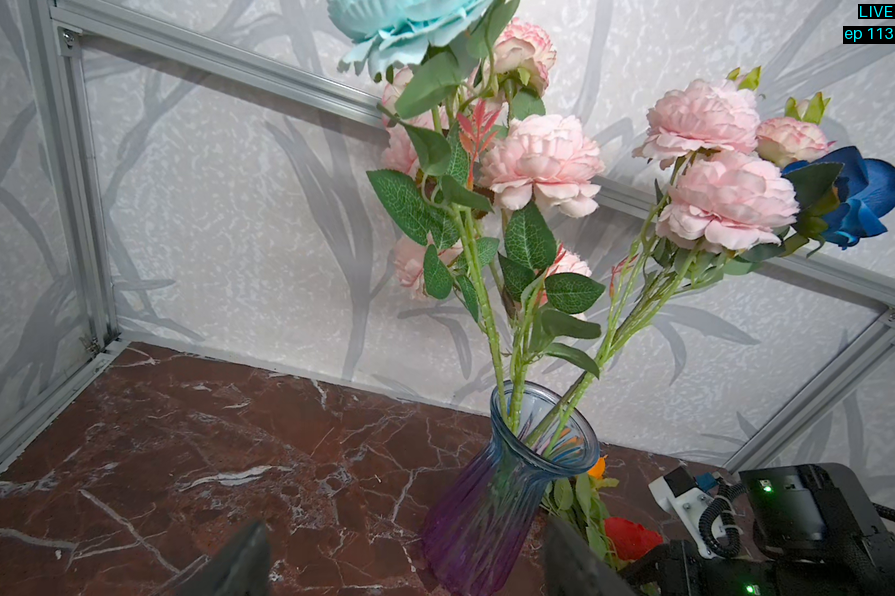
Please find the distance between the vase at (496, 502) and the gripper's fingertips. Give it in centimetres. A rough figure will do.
It's 29 centimeters.

